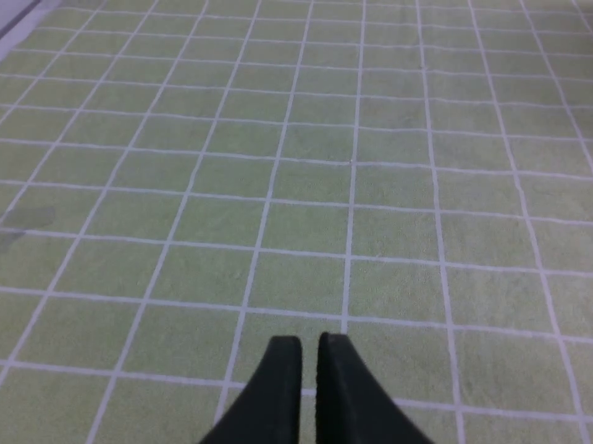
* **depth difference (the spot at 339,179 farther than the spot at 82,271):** 5.4 cm.
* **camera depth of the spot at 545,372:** 24.3 cm.
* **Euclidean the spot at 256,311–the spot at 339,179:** 10.9 cm.
